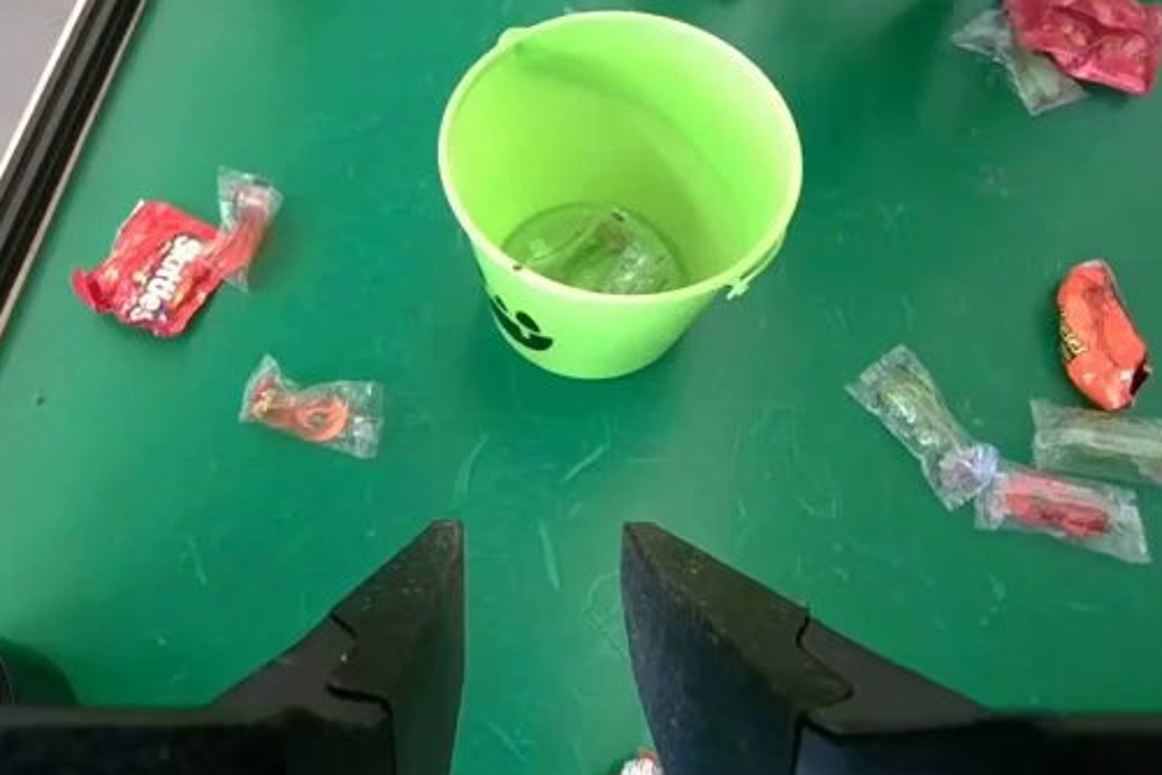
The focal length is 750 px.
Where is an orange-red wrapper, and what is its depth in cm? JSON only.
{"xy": [1102, 346], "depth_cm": 37.6}
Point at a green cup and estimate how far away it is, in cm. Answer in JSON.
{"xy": [613, 112], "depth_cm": 37.1}
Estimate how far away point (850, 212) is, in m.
0.424
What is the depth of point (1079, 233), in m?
0.415
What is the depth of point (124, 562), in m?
0.371
